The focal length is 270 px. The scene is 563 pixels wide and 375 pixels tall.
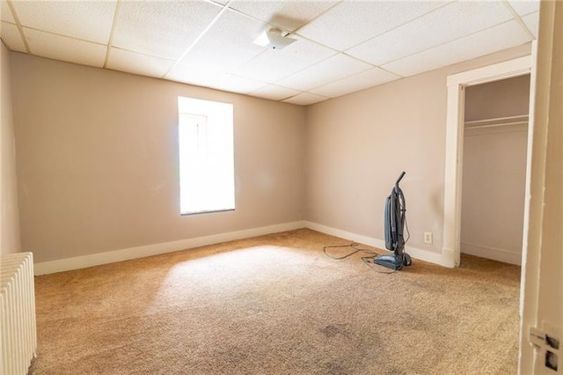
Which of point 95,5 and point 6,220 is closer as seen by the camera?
point 95,5

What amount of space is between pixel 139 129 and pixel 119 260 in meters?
1.59

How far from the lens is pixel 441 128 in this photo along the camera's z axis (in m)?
3.04

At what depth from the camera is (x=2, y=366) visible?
3.75 ft

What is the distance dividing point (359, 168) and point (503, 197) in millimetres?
1726

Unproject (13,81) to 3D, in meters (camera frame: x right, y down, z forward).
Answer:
(-2.63, -1.04, 2.63)

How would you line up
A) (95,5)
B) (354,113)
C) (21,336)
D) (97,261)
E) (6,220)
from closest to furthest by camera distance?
(21,336) < (95,5) < (6,220) < (97,261) < (354,113)

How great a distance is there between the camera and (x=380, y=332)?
71.5 inches

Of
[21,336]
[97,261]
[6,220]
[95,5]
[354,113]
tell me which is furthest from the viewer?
[354,113]

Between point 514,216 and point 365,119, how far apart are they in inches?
83.6

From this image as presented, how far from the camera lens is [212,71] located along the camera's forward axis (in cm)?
316

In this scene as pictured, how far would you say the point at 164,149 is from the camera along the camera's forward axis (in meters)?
3.48

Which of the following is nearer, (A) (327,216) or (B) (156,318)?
(B) (156,318)

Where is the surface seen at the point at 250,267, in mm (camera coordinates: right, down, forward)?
(-353, 899, 3027)

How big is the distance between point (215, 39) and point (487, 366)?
302 cm

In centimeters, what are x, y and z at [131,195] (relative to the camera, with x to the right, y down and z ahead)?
(-184, 10, 329)

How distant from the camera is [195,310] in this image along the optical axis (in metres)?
2.12

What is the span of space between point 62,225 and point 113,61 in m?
1.85

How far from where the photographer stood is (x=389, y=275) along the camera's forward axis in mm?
2746

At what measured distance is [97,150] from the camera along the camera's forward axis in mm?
3064

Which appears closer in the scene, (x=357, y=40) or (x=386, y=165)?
(x=357, y=40)

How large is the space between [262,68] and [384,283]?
2.62m

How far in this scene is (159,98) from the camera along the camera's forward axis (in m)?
3.42
